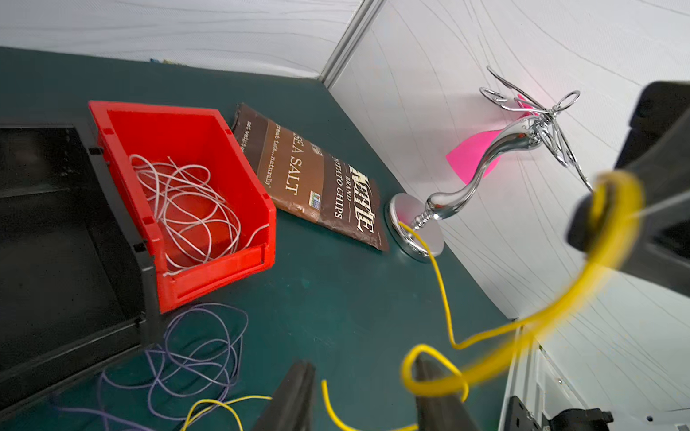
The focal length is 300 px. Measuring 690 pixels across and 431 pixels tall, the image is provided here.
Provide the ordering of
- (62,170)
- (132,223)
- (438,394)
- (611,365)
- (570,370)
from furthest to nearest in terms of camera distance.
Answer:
(570,370)
(611,365)
(62,170)
(132,223)
(438,394)

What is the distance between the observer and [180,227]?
1.104 ft

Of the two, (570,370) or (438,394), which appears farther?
(570,370)

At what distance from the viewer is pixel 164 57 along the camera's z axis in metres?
0.49

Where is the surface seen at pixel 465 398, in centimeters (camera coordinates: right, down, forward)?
(18.3, 25.7, 44.1)

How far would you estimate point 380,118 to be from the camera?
0.74 meters

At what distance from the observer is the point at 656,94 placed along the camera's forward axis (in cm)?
11.8

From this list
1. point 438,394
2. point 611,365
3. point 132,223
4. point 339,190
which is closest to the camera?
point 438,394

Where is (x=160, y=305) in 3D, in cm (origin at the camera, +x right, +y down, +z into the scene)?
(-15.1, 6.9, 25.9)

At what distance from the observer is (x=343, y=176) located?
21.00 inches

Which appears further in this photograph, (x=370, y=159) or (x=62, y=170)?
(x=370, y=159)

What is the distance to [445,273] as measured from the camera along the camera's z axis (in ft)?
1.94

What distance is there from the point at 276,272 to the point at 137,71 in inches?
13.02

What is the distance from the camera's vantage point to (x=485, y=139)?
545 mm

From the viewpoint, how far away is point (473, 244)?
0.68 metres

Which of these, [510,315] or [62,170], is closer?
[62,170]

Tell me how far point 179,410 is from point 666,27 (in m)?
0.77

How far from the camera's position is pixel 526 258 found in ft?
2.04

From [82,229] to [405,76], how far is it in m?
0.62

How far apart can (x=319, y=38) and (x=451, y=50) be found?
0.962 feet

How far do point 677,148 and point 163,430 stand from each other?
34.0 centimetres

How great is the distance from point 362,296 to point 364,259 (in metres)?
0.06

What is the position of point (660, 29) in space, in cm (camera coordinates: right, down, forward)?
(49.1, -27.0, 42.2)
